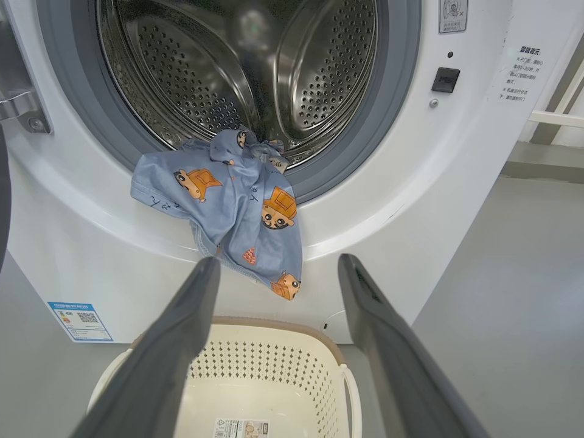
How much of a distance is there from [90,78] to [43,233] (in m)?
0.19

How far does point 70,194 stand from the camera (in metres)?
0.31

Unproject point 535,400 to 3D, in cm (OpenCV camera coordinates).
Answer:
(39.8, 29.8, 47.9)

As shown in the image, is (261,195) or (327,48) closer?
(261,195)

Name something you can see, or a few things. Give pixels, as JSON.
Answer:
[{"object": "drum", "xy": [238, 60]}]

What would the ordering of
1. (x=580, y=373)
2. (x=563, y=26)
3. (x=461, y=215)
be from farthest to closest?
(x=580, y=373), (x=461, y=215), (x=563, y=26)

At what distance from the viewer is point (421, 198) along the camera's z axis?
0.34 meters

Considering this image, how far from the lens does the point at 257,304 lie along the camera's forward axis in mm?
439

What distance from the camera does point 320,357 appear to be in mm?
417

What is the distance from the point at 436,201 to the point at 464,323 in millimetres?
384

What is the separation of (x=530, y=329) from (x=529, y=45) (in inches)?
22.67

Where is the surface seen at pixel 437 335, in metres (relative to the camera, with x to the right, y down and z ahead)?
(0.277, 0.222, 0.570)

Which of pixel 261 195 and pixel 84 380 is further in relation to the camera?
pixel 84 380

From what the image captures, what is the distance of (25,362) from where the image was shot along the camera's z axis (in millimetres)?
472

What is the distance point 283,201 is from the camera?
0.34m

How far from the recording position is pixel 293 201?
13.41 inches

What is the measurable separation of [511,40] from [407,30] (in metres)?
0.09

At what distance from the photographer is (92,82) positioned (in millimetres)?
264
